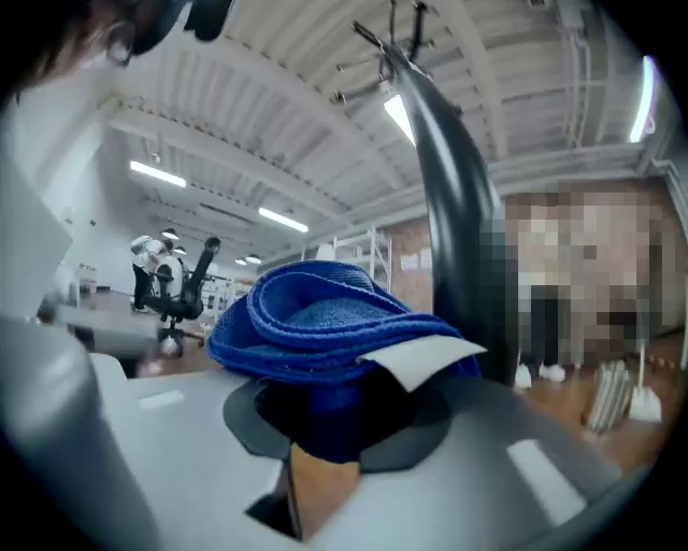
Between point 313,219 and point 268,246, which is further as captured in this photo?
point 268,246

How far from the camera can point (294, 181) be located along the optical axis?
8.725 ft

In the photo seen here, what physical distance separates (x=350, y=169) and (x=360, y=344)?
2.907m

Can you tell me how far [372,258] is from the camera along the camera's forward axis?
235.6 cm

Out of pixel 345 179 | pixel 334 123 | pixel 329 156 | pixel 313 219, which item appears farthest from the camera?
pixel 313 219

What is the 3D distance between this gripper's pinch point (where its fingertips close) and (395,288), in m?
2.649

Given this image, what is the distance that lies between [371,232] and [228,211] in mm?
3629

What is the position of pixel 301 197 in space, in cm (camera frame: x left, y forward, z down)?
(74.4, 279.2, -134.0)

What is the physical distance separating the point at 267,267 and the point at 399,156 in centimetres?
501.6

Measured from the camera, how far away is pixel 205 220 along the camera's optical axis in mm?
3844

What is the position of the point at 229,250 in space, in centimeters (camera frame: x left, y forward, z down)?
(395.0, 503.1, -71.4)

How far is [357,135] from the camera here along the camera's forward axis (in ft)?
5.375

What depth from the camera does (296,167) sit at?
2440 mm

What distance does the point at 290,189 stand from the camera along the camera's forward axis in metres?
2.635

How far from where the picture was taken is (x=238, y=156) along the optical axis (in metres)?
1.966

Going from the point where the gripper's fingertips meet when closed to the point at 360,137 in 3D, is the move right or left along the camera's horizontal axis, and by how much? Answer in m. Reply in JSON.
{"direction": "right", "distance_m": 0.236}

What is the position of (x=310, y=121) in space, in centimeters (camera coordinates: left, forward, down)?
(40.6, 161.7, -189.9)

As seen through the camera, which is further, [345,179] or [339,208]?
[339,208]

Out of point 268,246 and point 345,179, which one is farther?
point 268,246

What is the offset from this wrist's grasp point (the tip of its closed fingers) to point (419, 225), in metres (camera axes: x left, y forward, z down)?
(-1.293, 2.393, -0.802)

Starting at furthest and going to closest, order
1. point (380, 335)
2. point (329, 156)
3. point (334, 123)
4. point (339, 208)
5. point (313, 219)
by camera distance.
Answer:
point (313, 219) → point (339, 208) → point (329, 156) → point (334, 123) → point (380, 335)

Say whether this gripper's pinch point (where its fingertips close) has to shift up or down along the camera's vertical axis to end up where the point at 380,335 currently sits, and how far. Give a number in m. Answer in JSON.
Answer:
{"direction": "up", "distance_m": 0.026}

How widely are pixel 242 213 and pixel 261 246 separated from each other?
159.2 centimetres

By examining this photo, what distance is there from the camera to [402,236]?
2.694 m

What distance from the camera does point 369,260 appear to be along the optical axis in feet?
7.991

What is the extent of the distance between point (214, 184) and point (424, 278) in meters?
4.538

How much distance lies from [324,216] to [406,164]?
240.3cm
